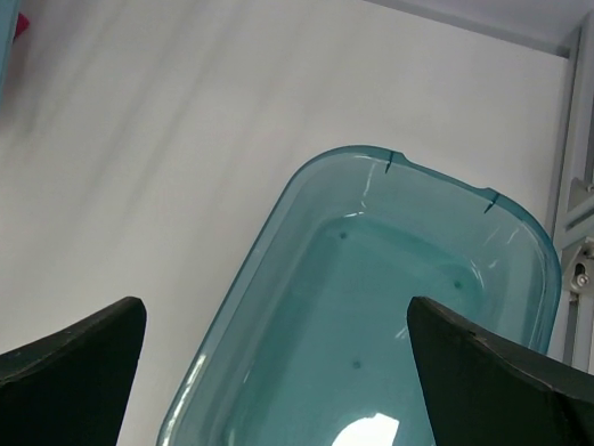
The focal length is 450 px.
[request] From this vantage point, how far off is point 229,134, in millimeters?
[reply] 525
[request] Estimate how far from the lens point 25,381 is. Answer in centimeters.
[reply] 7.9
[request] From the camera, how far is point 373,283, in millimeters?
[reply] 458
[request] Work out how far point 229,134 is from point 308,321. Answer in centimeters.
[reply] 23.6
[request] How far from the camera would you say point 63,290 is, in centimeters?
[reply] 45.1
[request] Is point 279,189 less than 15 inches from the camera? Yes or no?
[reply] No
